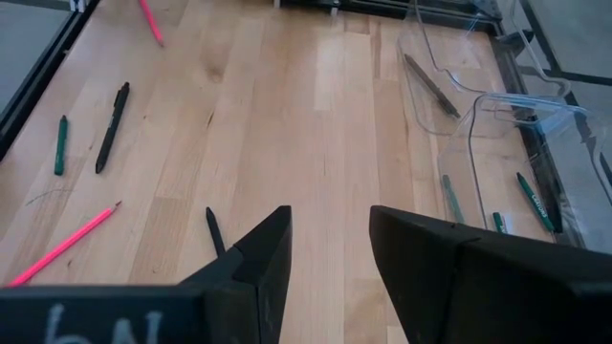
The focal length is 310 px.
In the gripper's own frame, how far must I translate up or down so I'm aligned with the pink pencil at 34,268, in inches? Down 6.0in
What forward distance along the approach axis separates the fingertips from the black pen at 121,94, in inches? Approx. 13.7in
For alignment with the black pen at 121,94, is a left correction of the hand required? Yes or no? Yes
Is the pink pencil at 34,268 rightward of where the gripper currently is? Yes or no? No
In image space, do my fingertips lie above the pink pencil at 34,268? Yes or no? Yes
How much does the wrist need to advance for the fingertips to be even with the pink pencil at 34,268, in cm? Approx. 16.7cm
